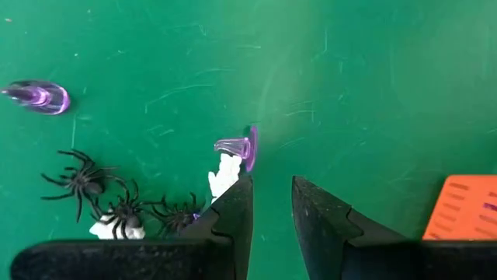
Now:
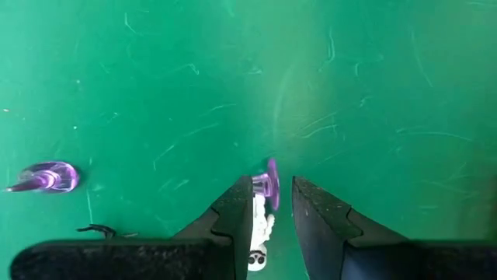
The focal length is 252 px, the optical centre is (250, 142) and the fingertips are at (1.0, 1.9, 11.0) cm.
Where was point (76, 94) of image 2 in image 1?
[84, 23]
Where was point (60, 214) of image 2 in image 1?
[43, 134]
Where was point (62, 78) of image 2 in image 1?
[73, 4]
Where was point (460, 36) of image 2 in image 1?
[427, 62]
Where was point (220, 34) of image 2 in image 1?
[231, 5]
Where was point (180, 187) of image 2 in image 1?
[165, 134]
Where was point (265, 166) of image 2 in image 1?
[246, 132]
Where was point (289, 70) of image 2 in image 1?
[284, 53]
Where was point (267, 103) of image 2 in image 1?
[259, 77]
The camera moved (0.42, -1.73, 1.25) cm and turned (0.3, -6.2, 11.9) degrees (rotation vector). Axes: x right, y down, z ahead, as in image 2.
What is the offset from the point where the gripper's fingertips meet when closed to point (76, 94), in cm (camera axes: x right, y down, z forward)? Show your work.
Match in image 1: (84, 23)
Lens distortion: small
Without the rotation = (84, 23) rotated by (-0.3, 6.2, -11.9) degrees = (102, 64)
Parallax in y = 64 - 94 = -30 px
Pixels from centre = 64 - 142 = -78 px
Depth = (focal length * move down - pixels from centre * move ahead) / parallax = (252 * (-1.73) - (-78) * 1.25) / (-30) = (-435.96 - (-97.5)) / (-30) = -338.46 / (-30) = 11.3 cm
Right of the camera = (x - centre x) * depth / focal length = (76 - 250) * 11.3 / 252 = -7.8 cm
Down from the camera = (y - centre y) * depth / focal length = (94 - 142) * 11.3 / 252 = -2.2 cm
From the fingertips = (right, down, depth) - fingertips = (-7.8, -2.2, 11.3) - (1.0, 1.9, 11.0) = (-8.8, -4.1, 0.3) cm
Would closing now pinch that exact spot? no
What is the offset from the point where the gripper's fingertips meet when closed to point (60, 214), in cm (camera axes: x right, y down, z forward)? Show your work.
Match in image 1: (43, 134)
Lens distortion: small
Without the rotation = (43, 134) rotated by (-0.3, 6.2, -11.9) degrees = (88, 173)
Parallax in y = 173 - 214 = -41 px
Pixels from centre = 173 - 142 = 31 px
Depth = (focal length * move down - pixels from centre * move ahead) / parallax = (252 * (-1.73) - 31 * 1.25) / (-41) = (-435.96 - 38.75) / (-41) = -474.71 / (-41) = 11.6 cm
Right of the camera = (x - centre x) * depth / focal length = (60 - 250) * 11.6 / 252 = -8.7 cm
Down from the camera = (y - centre y) * depth / focal length = (214 - 142) * 11.6 / 252 = 3.3 cm
From the fingertips = (right, down, depth) - fingertips = (-8.7, 3.3, 11.6) - (1.0, 1.9, 11.0) = (-9.7, 1.4, 0.6) cm
Would closing now pinch that exact spot? no
